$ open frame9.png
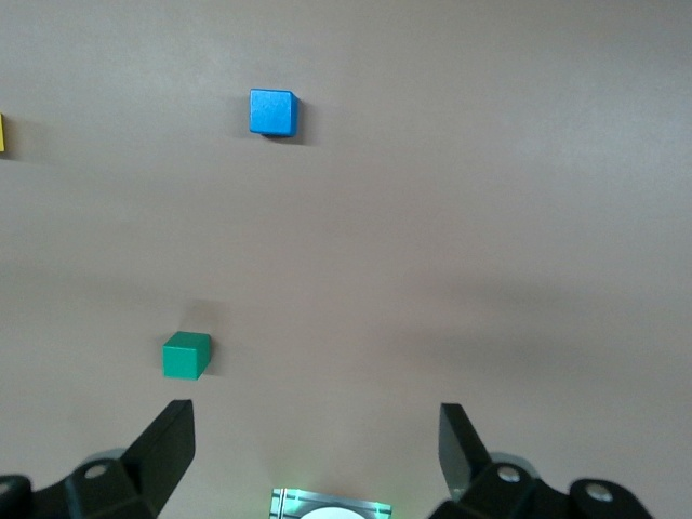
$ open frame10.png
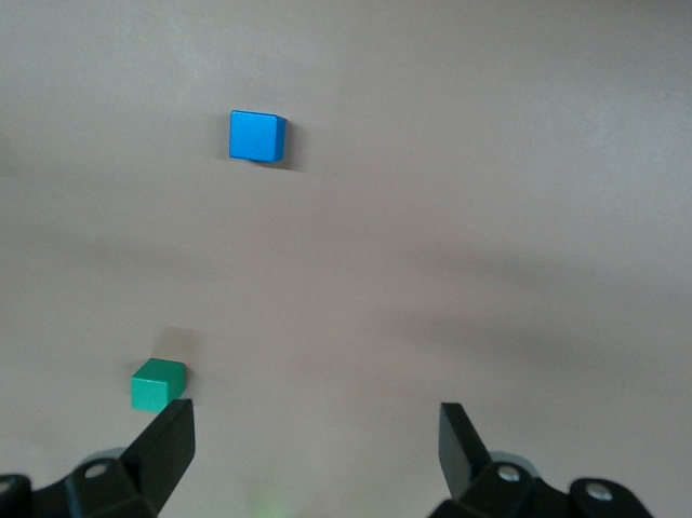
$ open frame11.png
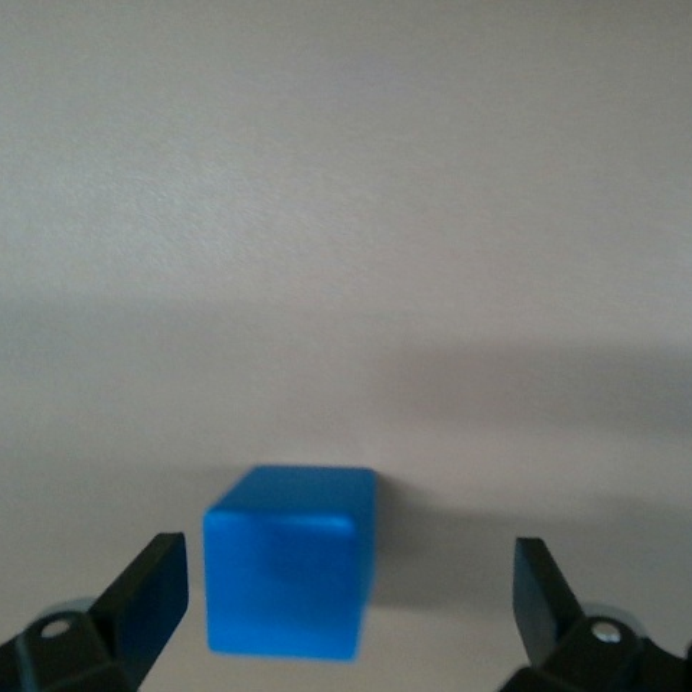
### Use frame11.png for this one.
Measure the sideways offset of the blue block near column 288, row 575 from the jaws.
Centering the tool tip on the blue block near column 288, row 575 calls for a sideways translation of 2.1 cm to the left.

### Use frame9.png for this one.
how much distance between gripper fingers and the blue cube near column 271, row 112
Distance from the fingertips to the blue cube near column 271, row 112: 40.9 cm.

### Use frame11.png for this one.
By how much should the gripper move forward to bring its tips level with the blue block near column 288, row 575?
Along where the gripper points, the separation between its tips and the blue block near column 288, row 575 is 0.7 cm.

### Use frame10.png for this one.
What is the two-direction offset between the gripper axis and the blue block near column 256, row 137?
Getting the TCP in line with the blue block near column 256, row 137 takes 8.3 cm to the left and 15.7 cm up.

